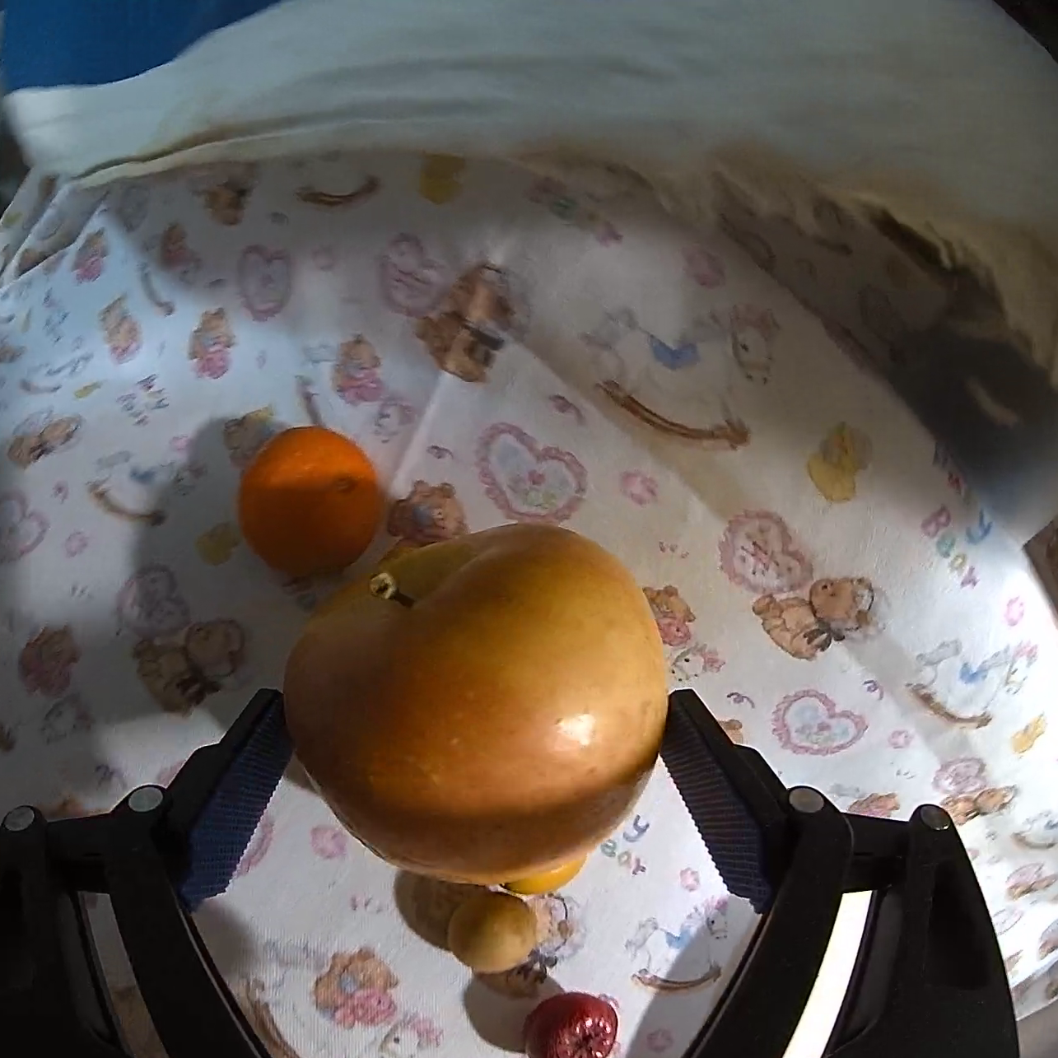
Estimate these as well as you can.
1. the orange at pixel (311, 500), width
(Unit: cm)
Around 4.8 centimeters across.
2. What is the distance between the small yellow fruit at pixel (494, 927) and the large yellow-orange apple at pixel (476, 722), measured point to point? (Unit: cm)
Just about 7.6 centimeters.
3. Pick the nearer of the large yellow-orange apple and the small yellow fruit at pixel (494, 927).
The large yellow-orange apple is nearer the lens.
